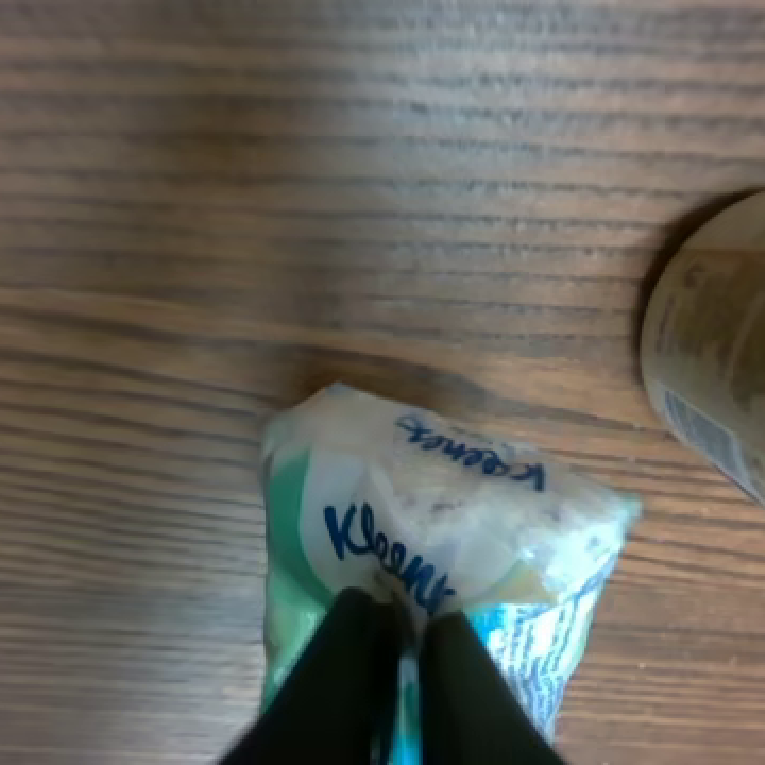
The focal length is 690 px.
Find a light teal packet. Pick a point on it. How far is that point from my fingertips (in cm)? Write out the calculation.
Where the fingertips would meet: pixel (389, 629), depth ~ 9.5 cm
Light teal packet: pixel (423, 511), depth ~ 9.0 cm
Forward = object depth - fingertip depth = 9.0 - 9.5 = -0.5 cm
Right of the fingertips ~ 0.5 cm
Down from the fingertips ~ -1.7 cm
Distance = sqrt(forward**2 + right**2 + down**2) = sqrt((-0.5)**2 + 0.5**2 + (-1.7)**2) = 1.8 cm
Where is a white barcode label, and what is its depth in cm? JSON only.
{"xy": [702, 432], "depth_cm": 13.9}
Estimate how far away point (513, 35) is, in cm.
14.0
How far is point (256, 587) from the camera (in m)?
0.17
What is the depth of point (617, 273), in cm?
15.9
